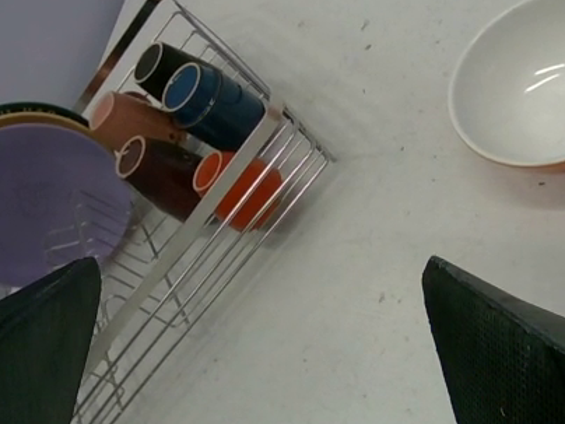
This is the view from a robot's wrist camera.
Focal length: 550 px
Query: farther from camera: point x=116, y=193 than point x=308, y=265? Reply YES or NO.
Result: YES
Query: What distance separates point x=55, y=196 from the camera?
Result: 0.585 m from the camera.
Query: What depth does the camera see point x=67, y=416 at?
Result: Estimated at 0.124 m.
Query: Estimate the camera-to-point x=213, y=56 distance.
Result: Point x=213, y=56 sits about 0.664 m away.
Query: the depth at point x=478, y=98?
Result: It's about 0.354 m away.
